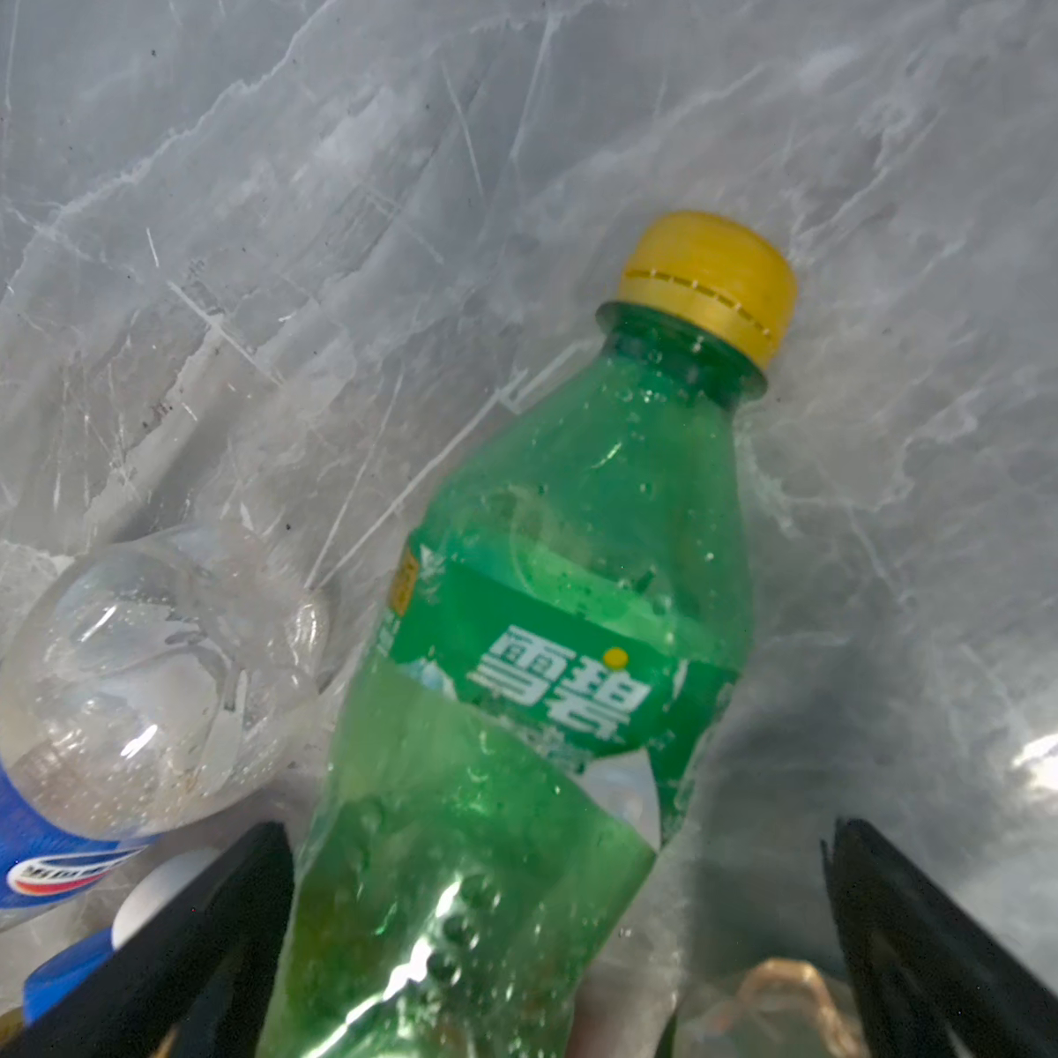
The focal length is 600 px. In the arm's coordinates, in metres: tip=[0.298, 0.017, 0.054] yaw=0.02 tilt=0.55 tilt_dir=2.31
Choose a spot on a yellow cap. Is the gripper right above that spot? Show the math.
Yellow cap: at (704, 270)
Spot straight below the gripper: (551, 852)
Offset right in the picture ≈ 0.021 m
Offset up in the picture ≈ 0.087 m
Picture right, in the arm's axes = (cos(yaw), sin(yaw)) = (cos(0.02), sin(0.02)) = (1.000, 0.020)
Picture up, in the arm's axes = (-sin(yaw), cos(yaw)) = (-0.020, 1.000)
Move = offset right × picture right + offset up × picture up = 0.021 × (1.000, 0.020) + 0.087 × (-0.020, 1.000) = (0.019, 0.087) m
Goal = tip + move = (0.298, 0.017) + (0.019, 0.087) = (0.317, 0.104) m
Distance to move = √(0.019² + 0.087²) = 0.089 m
Lined up (within 0.02 m)? 0.089 ≥ 0.02, so no
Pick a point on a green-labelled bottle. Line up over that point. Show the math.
Green-labelled bottle: at (540, 692)
Spot straight below the gripper: (551, 852)
Offset right in the picture ≈ 0.004 m
Offset up in the picture ≈ 0.028 m
Picture right, in the arm's axes = (cos(yaw), sin(yaw)) = (cos(0.02), sin(0.02)) = (1.000, 0.020)
Picture up, in the arm's axes = (-sin(yaw), cos(yaw)) = (-0.020, 1.000)
Move = offset right × picture right + offset up × picture up = 0.004 × (1.000, 0.020) + 0.028 × (-0.020, 1.000) = (0.003, 0.028) m
Goal = tip + move = (0.298, 0.017) + (0.003, 0.028) = (0.301, 0.045) m
Distance to move = √(0.003² + 0.028²) = 0.028 m
Lined up already (within 0.02 m)? 0.028 ≥ 0.02, so no
